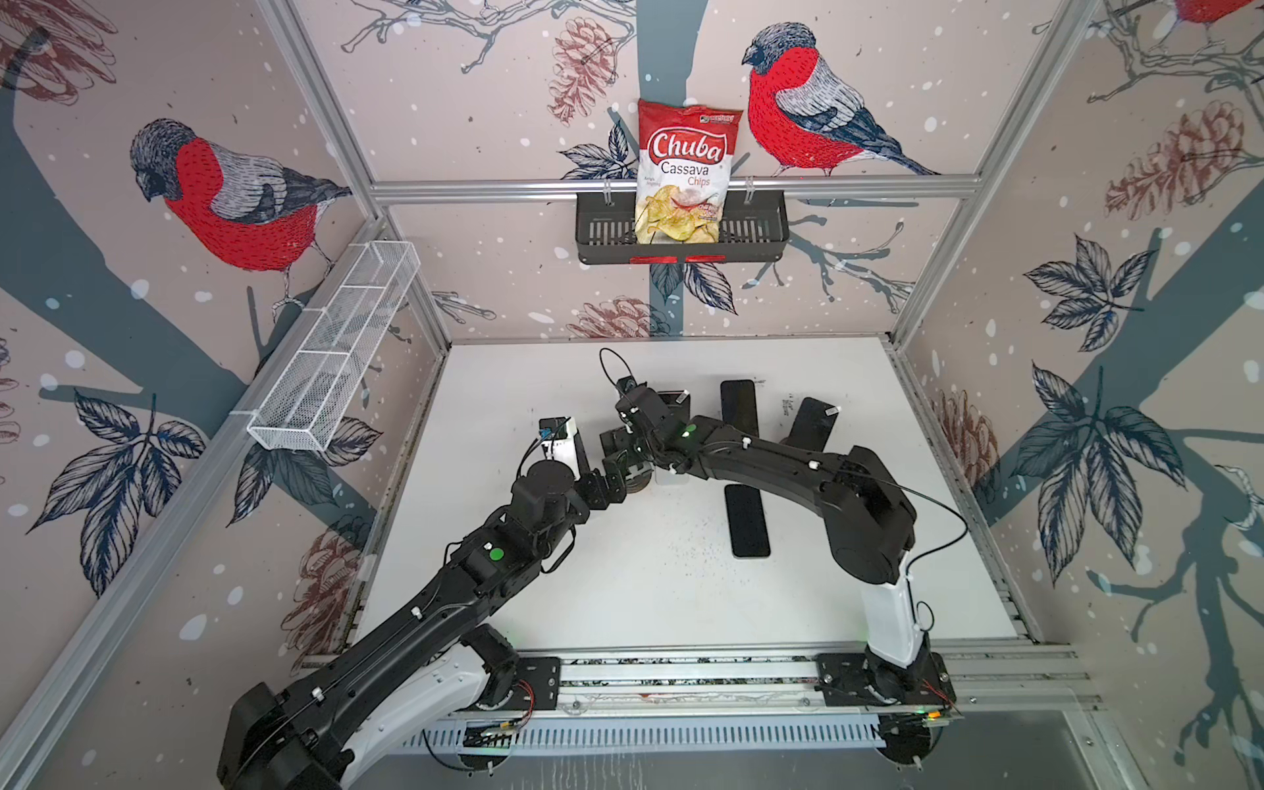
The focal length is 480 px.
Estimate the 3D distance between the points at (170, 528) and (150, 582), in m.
0.056
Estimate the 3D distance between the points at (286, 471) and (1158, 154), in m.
1.312
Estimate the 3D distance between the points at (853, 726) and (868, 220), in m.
0.934
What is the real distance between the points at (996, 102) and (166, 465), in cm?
136.7
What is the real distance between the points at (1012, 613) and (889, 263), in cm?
73.1
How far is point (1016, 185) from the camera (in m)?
0.904
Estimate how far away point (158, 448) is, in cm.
56.1
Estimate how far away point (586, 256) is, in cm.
94.3
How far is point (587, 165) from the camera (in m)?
0.945
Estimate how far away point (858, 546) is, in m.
0.505
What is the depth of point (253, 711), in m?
0.405
